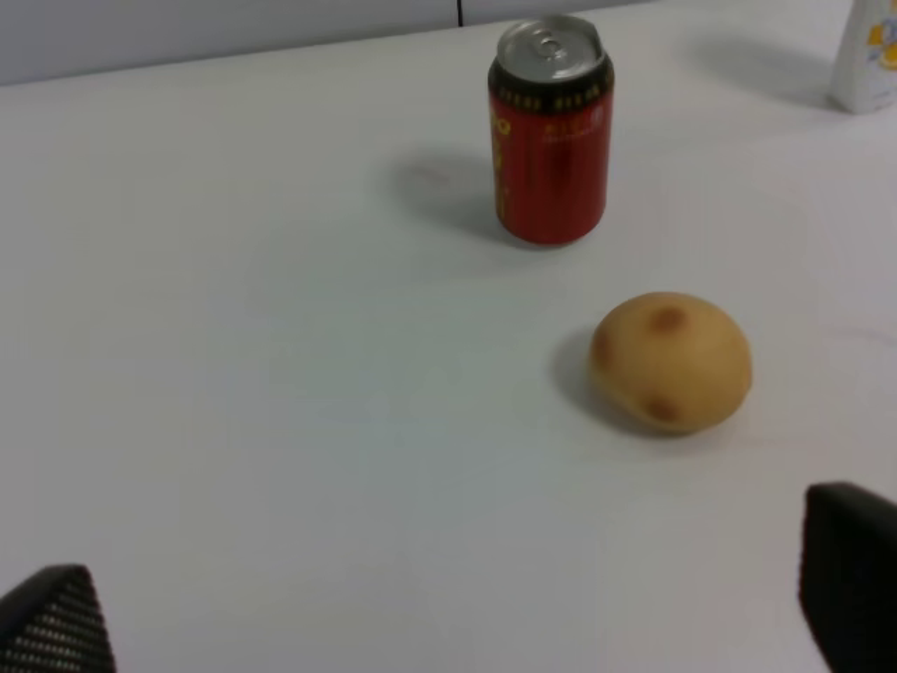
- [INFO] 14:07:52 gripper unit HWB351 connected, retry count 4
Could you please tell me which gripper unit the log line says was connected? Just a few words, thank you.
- Unit HWB351
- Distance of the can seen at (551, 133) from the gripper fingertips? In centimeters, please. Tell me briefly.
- The can seen at (551, 133) is 33.3 centimeters away.
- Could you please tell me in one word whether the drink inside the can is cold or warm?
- Unknown
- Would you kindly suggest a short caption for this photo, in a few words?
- Red can and yellowish-brown lump
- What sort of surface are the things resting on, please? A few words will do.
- A smooth, pale tabletop
